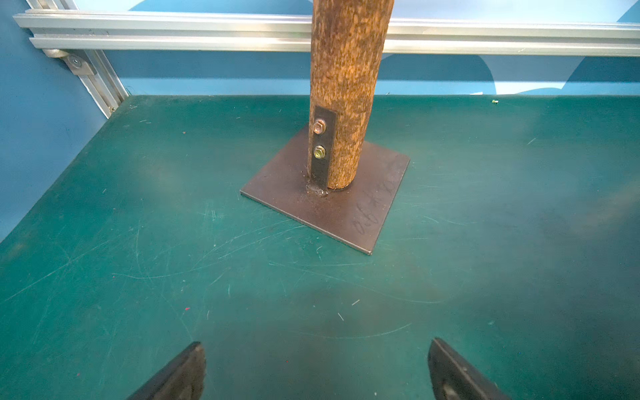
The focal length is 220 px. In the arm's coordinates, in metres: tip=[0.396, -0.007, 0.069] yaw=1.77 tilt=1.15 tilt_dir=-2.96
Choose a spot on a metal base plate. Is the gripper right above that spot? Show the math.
Metal base plate: pixel (325, 204)
Spot straight below the gripper: (314, 364)
Offset right in the picture: about 0.011 m
Offset up in the picture: about 0.124 m
Picture right, in the arm's axes = (cos(yaw), sin(yaw)) = (cos(1.77), sin(1.77)) = (-0.198, 0.980)
Picture up, in the arm's axes = (-sin(yaw), cos(yaw)) = (-0.980, -0.198)
Move = offset right * picture right + offset up * picture up = 0.011 * (-0.198, 0.980) + 0.124 * (-0.980, -0.198) = (-0.124, -0.014) m
New position = tip + move = (0.396, -0.007) + (-0.124, -0.014) = (0.272, -0.021) m
Distance to move = sqrt((-0.124)^2 + (-0.014)^2) = 0.125 m
Lined up (within 0.02 m)? 0.125 >= 0.02, so no
